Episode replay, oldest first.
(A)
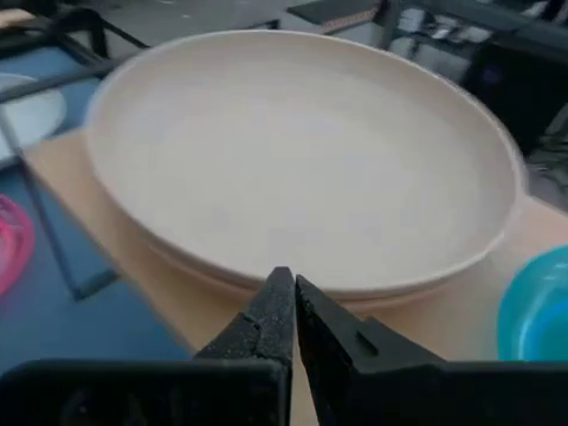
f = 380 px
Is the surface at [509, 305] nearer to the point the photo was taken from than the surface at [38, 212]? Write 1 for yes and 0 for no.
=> 1
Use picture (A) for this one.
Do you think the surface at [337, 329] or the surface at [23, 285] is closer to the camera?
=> the surface at [337, 329]
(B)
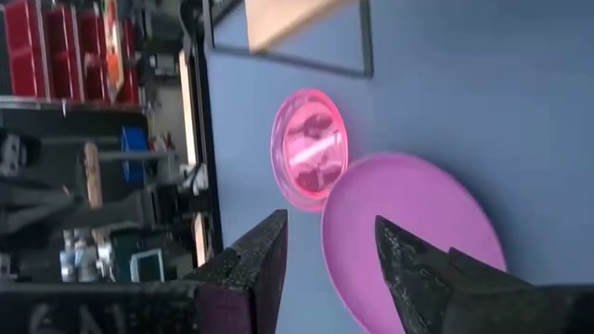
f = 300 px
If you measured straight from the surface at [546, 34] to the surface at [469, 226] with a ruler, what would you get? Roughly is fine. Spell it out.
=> six inches
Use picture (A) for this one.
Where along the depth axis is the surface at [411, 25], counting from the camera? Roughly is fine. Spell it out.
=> one hundred inches
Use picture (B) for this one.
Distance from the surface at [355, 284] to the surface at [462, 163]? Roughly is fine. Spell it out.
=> seven inches
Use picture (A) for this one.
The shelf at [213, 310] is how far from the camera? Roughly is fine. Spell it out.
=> six inches
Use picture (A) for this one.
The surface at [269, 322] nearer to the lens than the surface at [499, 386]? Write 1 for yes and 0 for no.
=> 0
